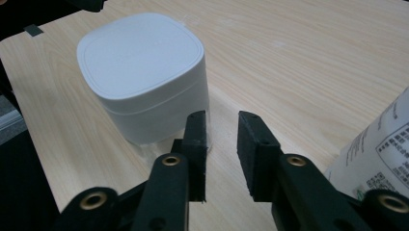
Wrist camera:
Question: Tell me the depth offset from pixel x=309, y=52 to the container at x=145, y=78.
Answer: -184 mm.

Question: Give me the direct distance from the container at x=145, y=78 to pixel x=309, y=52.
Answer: 270 mm.

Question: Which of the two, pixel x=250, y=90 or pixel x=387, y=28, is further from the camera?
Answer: Pixel x=387, y=28.

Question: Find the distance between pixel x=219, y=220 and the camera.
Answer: 175 mm.

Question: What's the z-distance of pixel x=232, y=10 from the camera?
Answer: 392 mm.

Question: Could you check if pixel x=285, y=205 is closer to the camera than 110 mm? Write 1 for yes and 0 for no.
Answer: 1

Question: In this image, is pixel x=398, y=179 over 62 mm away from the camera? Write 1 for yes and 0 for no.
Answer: 1

